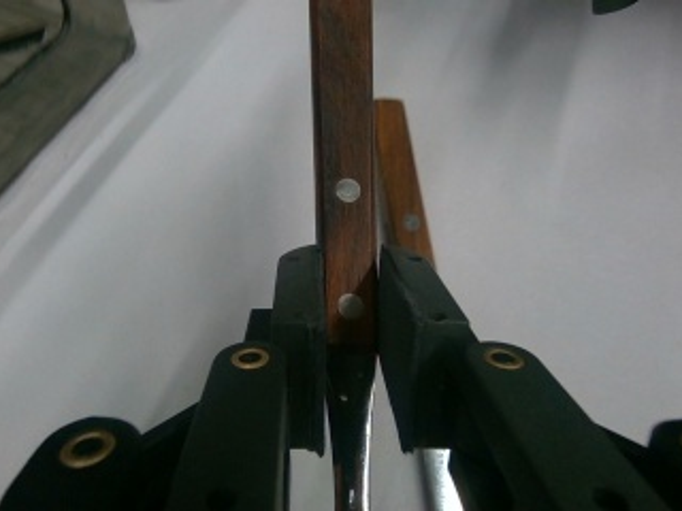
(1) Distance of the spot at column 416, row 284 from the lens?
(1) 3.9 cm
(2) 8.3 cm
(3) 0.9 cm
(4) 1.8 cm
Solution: (2) 8.3 cm
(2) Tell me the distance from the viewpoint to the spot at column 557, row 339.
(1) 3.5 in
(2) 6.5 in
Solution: (2) 6.5 in
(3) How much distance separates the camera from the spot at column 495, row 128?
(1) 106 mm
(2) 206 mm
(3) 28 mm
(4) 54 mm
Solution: (2) 206 mm
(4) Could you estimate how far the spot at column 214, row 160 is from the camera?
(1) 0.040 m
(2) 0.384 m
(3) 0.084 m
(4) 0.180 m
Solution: (4) 0.180 m
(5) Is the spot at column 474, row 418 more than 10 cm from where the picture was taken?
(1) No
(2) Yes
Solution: (1) No
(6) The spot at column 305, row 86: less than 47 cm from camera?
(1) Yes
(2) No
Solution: (1) Yes
